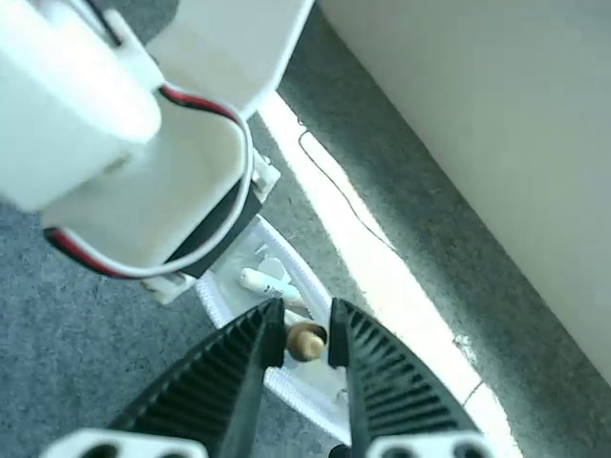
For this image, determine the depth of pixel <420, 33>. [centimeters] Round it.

It's roughly 49 cm from the lens.

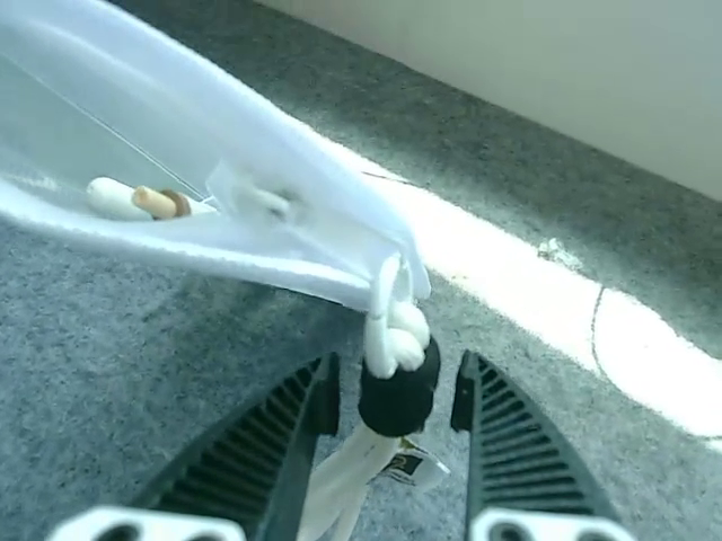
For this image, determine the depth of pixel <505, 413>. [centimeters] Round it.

It's roughly 11 cm from the lens.

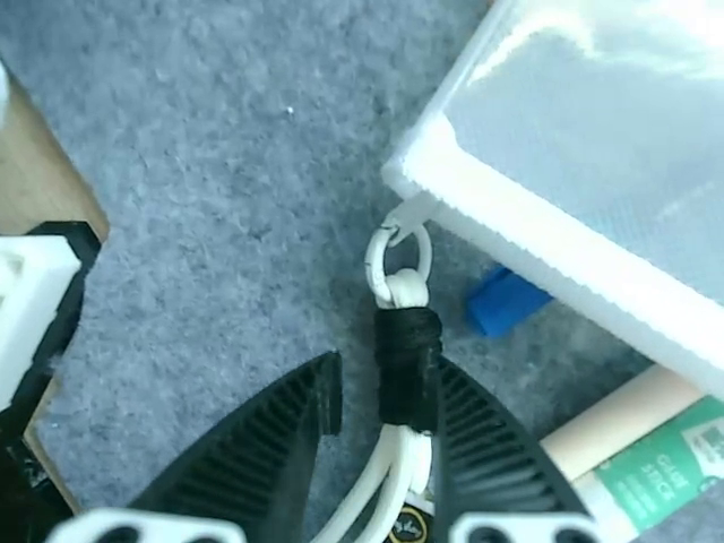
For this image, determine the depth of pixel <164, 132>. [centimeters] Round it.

It's roughly 14 cm from the lens.

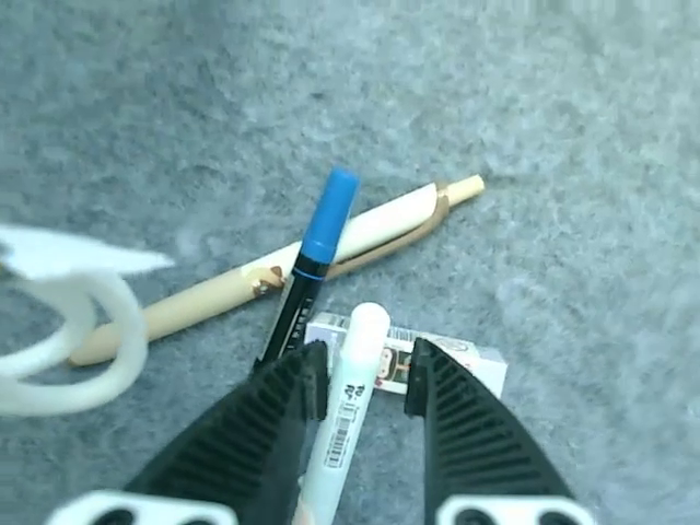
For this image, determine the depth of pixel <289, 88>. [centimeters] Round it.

It's roughly 15 cm from the lens.

